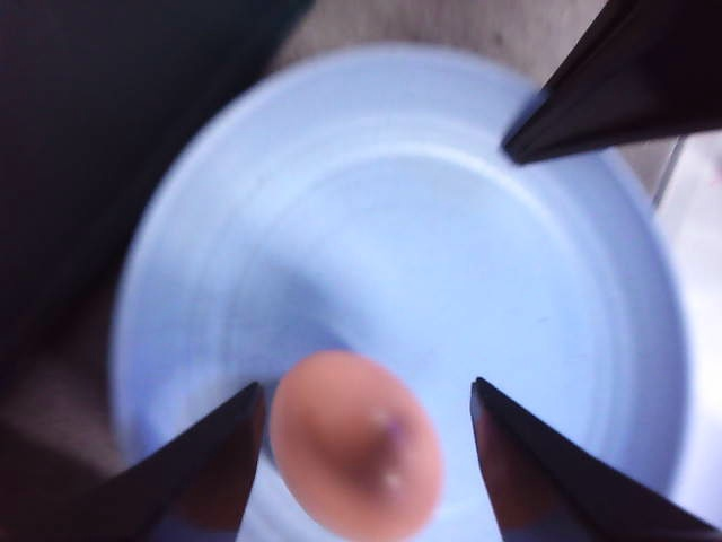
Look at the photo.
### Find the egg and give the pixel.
[355, 457]

